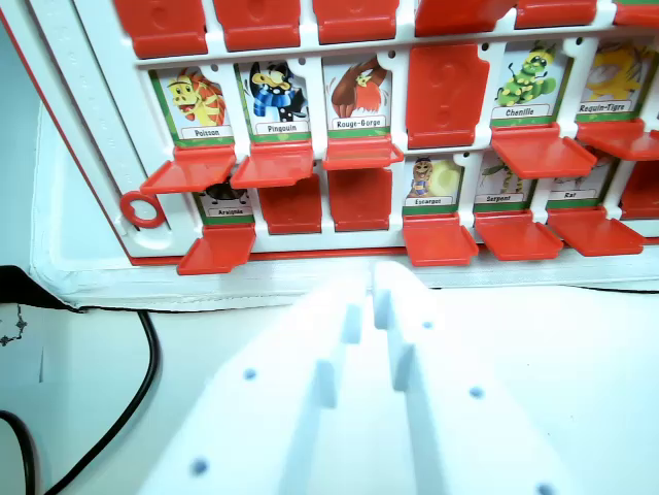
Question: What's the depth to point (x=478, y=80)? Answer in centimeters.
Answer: 12.9 centimeters

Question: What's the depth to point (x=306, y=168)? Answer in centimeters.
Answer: 13.1 centimeters

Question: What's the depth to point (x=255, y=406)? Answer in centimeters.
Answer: 5.6 centimeters

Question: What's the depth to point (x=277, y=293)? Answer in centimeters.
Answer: 18.8 centimeters

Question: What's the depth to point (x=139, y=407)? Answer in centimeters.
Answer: 19.0 centimeters

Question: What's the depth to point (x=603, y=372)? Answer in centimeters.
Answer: 17.7 centimeters

